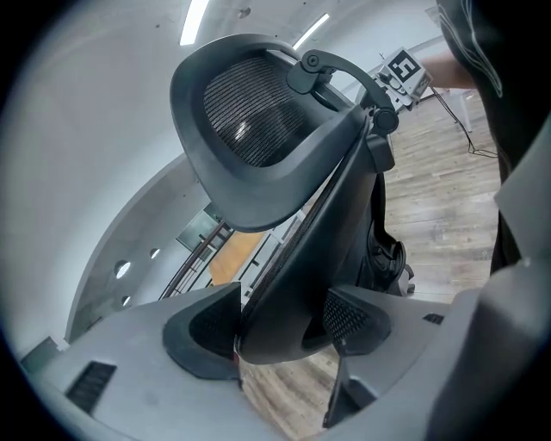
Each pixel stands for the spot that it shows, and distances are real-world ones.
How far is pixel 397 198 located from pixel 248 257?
1.701 metres

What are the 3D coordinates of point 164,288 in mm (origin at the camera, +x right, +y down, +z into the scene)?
(-5460, 3376, 4714)

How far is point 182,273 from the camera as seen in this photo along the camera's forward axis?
1.518 m

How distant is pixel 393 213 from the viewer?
1.099m

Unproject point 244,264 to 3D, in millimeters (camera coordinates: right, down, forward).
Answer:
(-238, 335, 921)

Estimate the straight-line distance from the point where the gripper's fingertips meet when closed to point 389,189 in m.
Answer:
1.954

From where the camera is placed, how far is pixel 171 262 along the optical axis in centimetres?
539.5

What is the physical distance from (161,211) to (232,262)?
16.928 feet

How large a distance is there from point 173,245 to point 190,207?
2275 millimetres

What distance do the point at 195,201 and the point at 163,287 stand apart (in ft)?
15.028

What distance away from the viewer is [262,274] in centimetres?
203.0

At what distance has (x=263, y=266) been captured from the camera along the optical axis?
207.7 centimetres

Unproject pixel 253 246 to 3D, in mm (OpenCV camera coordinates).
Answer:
(-195, 225, 1060)

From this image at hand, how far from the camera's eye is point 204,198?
6.507 meters

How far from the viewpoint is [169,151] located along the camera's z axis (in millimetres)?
1502

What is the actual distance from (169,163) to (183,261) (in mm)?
6225

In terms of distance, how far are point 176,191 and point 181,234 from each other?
2.712 metres

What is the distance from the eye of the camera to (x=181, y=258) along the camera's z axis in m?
5.763

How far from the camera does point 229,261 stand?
1.162 m
